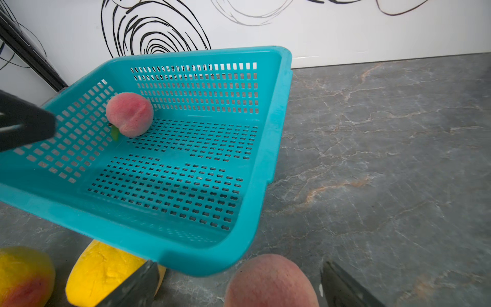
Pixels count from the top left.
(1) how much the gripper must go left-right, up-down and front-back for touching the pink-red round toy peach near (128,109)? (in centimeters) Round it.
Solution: 20 cm left, 2 cm up, 23 cm forward
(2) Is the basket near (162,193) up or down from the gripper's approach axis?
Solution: down
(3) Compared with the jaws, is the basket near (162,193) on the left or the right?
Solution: left
